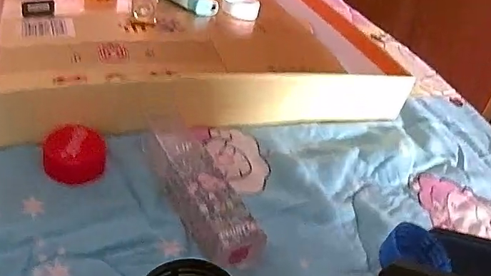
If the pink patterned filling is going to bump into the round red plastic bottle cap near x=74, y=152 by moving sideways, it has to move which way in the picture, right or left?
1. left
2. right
1.

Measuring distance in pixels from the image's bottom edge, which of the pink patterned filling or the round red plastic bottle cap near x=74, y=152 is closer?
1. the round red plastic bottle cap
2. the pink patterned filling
2.

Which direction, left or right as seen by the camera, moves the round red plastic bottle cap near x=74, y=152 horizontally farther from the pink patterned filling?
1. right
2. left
2.

